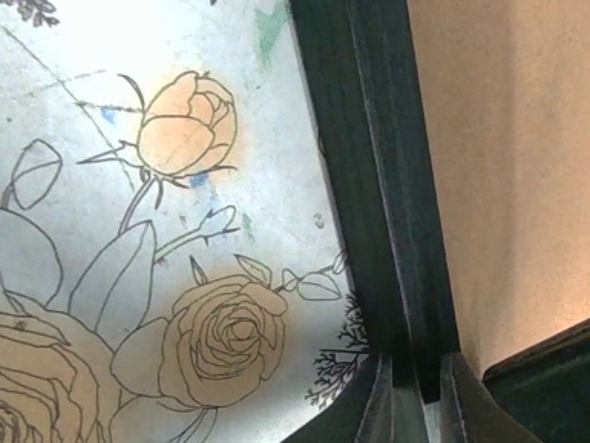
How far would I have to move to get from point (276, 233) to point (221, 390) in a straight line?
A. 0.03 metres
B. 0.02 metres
A.
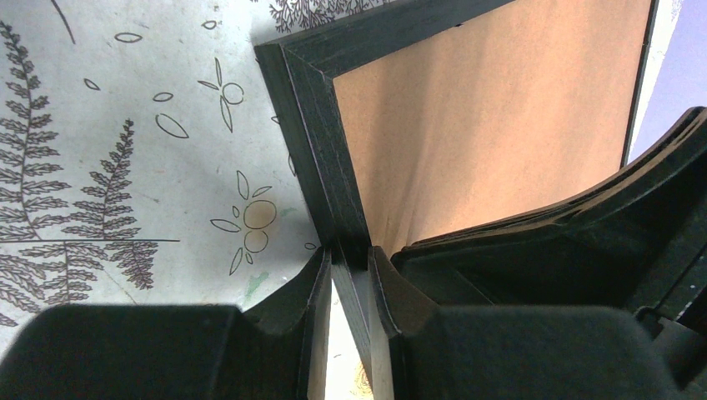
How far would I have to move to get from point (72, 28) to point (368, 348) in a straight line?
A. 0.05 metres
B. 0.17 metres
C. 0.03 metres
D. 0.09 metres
B.
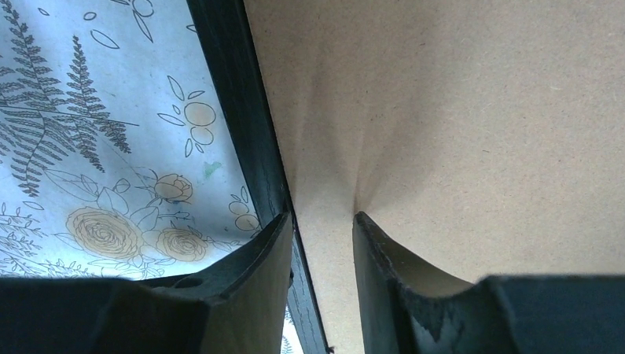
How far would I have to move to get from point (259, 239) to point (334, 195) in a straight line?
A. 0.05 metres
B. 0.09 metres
A.
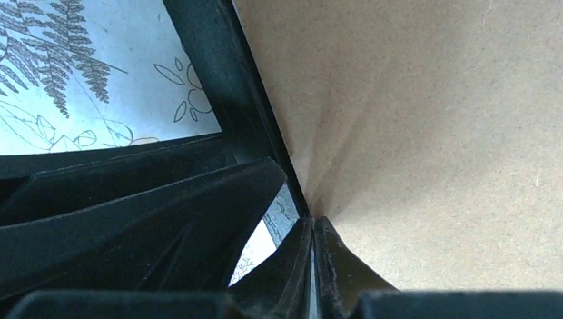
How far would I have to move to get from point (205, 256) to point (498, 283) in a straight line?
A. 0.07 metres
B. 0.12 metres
B.
